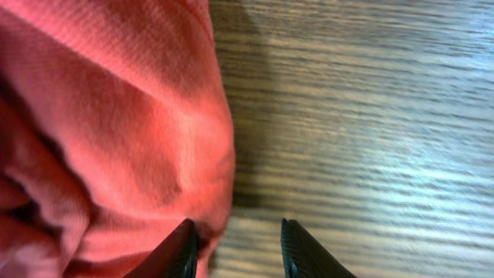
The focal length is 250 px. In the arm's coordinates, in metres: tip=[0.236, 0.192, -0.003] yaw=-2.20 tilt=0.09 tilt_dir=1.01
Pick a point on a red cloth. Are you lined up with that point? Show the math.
Red cloth: pixel (117, 130)
Where the gripper would land: (246, 215)
Error right in the image: about -0.043 m
Error up in the image: about 0.038 m
Image right, in the arm's axes = (cos(yaw), sin(yaw)) = (cos(-2.20), sin(-2.20)) = (-0.589, -0.808)
Image up, in the arm's axes = (-sin(yaw), cos(yaw)) = (0.808, -0.589)
Move = error right * image right + error up * image up = -0.043 * (-0.589, -0.808) + 0.038 * (0.808, -0.589) = (0.056, 0.012) m
Goal = tip + move = (0.236, 0.192) + (0.056, 0.012) = (0.292, 0.204) m
Distance to move = sqrt(0.056^2 + 0.012^2) = 0.057 m
Lined up (within 0.02 m)? 0.057 >= 0.02, so no
